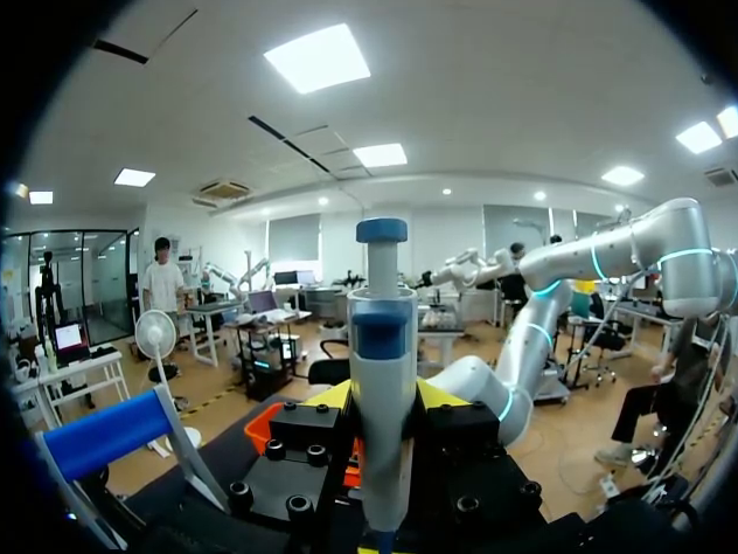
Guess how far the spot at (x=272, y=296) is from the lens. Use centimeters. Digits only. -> 242.2
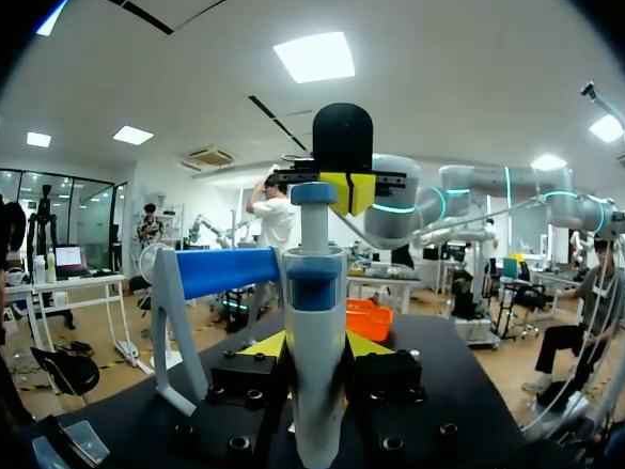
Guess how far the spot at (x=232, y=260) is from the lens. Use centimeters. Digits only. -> 36.9
